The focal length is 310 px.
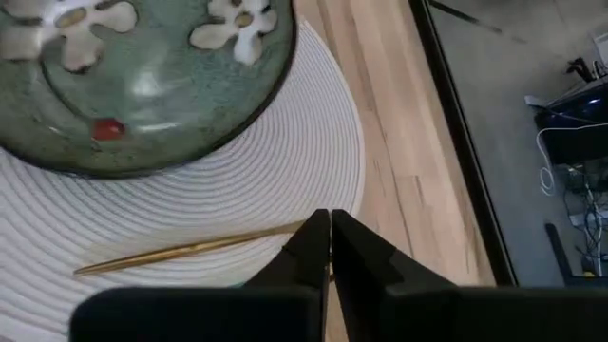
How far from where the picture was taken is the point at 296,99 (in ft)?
1.064

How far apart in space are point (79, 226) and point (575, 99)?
9.881ft

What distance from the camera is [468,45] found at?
232.7 cm

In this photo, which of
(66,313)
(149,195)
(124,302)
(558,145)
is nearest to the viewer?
(124,302)

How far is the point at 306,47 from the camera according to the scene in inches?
13.85

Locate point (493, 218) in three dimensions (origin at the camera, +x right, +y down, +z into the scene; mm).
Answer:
(255, 62, 412)

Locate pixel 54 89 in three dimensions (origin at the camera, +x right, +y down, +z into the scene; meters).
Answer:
(-0.170, -0.056, 0.209)

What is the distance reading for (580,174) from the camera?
2.363 meters

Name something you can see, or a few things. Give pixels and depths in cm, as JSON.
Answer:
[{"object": "gold-coloured utensil", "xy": [181, 251], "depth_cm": 22.7}]

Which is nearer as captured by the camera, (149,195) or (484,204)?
(149,195)

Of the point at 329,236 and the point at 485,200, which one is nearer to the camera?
the point at 329,236

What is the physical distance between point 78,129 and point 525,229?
235.7cm

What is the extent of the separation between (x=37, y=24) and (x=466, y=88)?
2344mm

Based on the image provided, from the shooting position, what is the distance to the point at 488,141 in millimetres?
2025

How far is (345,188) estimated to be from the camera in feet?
1.056

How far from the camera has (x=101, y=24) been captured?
23.3cm

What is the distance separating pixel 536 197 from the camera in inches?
83.47

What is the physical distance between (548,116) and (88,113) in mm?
2984
